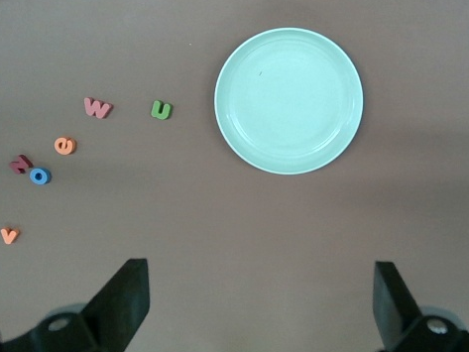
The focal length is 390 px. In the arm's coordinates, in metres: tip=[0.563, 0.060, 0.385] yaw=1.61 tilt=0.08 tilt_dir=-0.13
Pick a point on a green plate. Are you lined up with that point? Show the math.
Green plate: at (288, 99)
Going straight down, the gripper lands at: (283, 119)
Gap right in the image ≈ 0.007 m
Gap up in the image ≈ 0.028 m
Image right, in the arm's axes = (cos(yaw), sin(yaw)) = (cos(1.61), sin(1.61)) = (-0.039, 0.999)
Image up, in the arm's axes = (-sin(yaw), cos(yaw)) = (-0.999, -0.039)
Move = gap right · image right + gap up · image up = 0.007 · (-0.039, 0.999) + 0.028 · (-0.999, -0.039) = (-0.028, 0.006) m
Target = tip + move = (0.563, 0.060) + (-0.028, 0.006) = (0.535, 0.066) m
Length of the move = √((-0.028)² + 0.006²) = 0.029 m
Lined up (within 0.02 m)? 0.029 ≥ 0.02, so no
